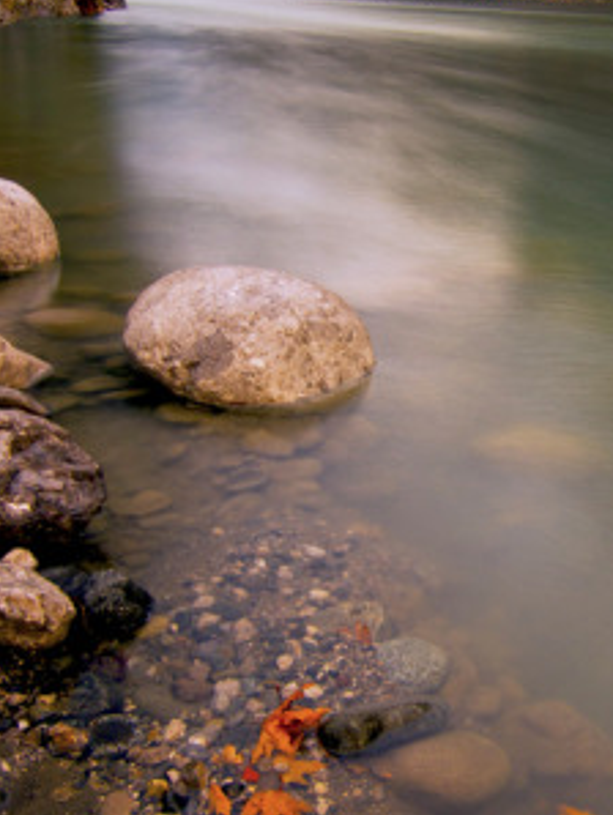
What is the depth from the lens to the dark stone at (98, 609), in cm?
273.8
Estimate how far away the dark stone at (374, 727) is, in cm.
242.4
